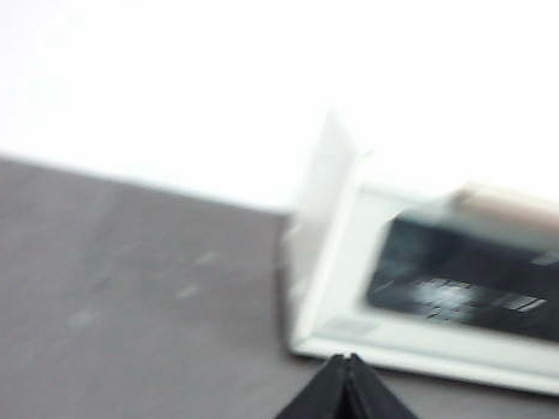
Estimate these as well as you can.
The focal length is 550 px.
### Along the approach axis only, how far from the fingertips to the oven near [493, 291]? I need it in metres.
0.315 meters

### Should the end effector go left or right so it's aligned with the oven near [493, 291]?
Right

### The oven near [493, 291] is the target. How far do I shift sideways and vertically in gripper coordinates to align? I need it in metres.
0.123 meters right, 0.113 meters down

